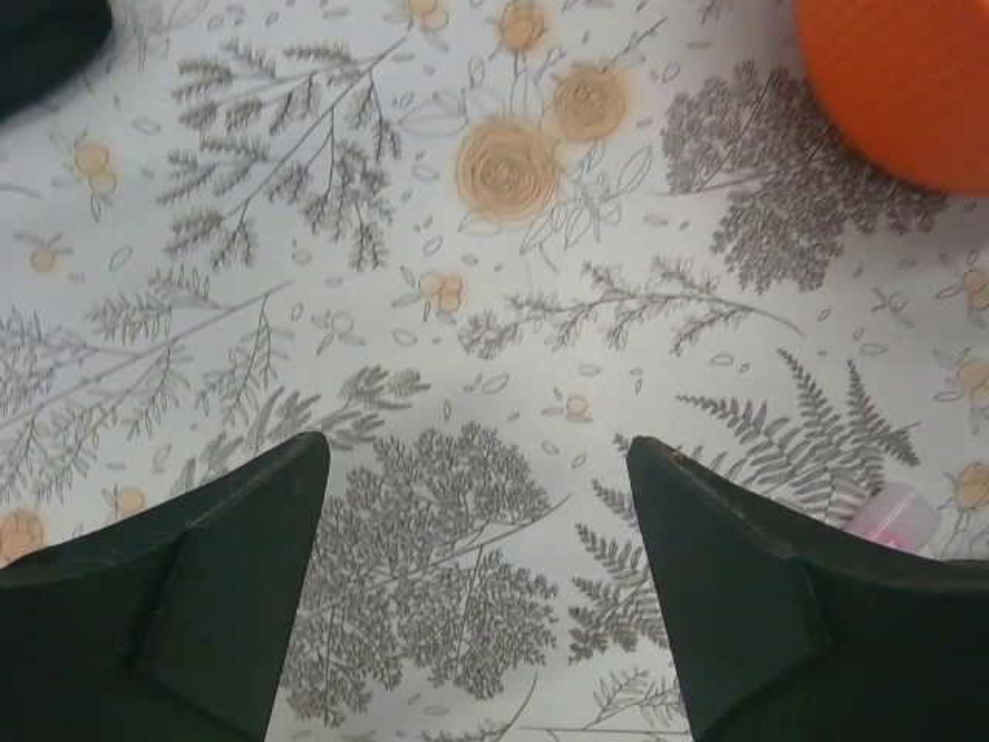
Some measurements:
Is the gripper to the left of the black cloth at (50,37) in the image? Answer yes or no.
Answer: No.
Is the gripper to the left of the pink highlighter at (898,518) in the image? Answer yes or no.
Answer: Yes.
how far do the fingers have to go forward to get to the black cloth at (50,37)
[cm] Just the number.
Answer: 14
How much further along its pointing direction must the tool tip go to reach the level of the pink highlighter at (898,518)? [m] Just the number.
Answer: 0.02
